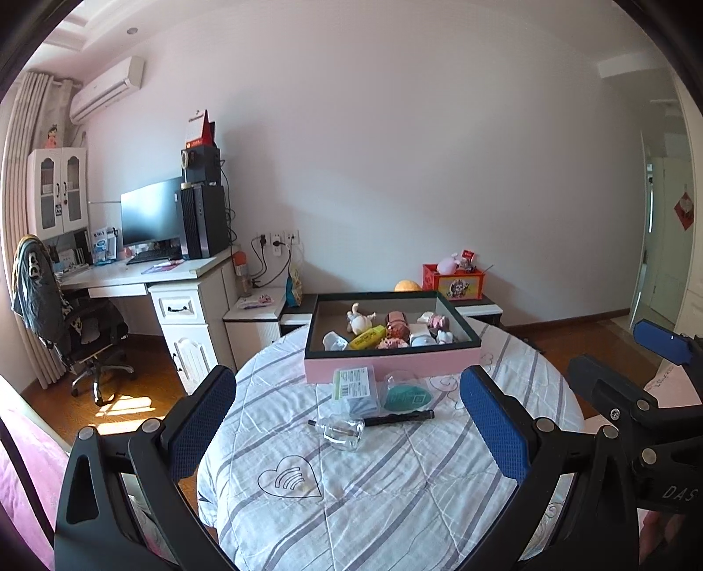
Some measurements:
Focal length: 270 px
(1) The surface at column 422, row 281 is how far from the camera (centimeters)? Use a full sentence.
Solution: The z-distance from the camera to the surface at column 422, row 281 is 162.6 cm.
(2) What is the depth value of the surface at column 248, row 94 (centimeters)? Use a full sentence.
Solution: Seen from the camera, the surface at column 248, row 94 lies at a depth of 123.9 cm.
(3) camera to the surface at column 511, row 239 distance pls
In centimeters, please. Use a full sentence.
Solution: The z-distance from the camera to the surface at column 511, row 239 is 155.1 cm.
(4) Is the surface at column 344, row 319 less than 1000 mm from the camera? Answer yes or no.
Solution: yes
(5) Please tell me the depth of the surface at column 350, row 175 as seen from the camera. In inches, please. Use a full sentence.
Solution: The surface at column 350, row 175 appears at a camera distance of 56.1 in.
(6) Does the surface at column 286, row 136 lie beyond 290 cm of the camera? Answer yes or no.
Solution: no
